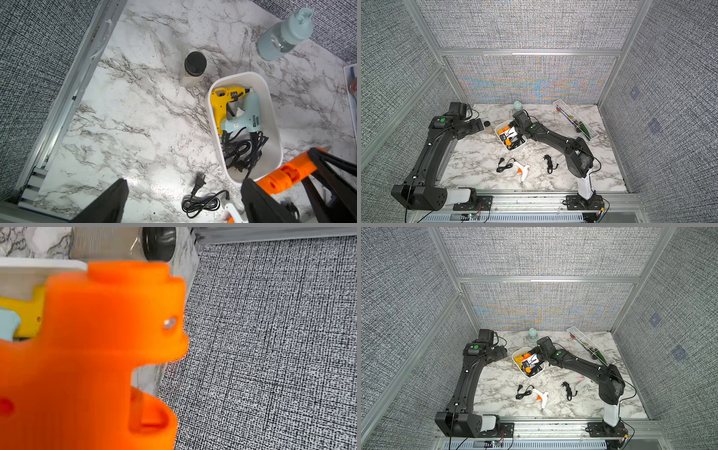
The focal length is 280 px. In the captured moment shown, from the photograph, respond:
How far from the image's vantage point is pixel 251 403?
53.1 cm

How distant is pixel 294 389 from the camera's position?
52.4 centimetres

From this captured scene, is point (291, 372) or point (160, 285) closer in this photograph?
point (160, 285)

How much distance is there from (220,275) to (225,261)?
0.110ft

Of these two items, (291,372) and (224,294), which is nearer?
(291,372)

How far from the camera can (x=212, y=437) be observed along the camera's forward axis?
522 mm

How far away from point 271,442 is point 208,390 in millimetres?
124

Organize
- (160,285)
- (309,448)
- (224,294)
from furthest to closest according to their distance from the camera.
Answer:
1. (224,294)
2. (309,448)
3. (160,285)

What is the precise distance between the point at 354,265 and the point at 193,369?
31.2 cm

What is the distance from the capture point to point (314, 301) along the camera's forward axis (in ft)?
1.875

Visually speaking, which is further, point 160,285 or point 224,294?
point 224,294

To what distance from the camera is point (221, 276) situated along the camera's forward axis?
647 mm

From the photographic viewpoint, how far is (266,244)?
0.646 metres

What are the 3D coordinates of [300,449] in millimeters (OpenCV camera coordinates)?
(174, 158, 486)

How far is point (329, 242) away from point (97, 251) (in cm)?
49.0

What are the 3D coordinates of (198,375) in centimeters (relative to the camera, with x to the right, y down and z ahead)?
(3.1, 6.6, 57.5)

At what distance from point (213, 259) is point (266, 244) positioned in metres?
0.103

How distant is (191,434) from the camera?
1.744 feet

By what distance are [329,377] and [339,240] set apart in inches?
9.42

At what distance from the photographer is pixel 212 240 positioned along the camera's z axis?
648 mm

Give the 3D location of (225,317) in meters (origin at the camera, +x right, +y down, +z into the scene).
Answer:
(0.085, -0.038, 0.608)

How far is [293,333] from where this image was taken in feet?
1.841

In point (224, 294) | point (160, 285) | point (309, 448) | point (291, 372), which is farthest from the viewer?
point (224, 294)
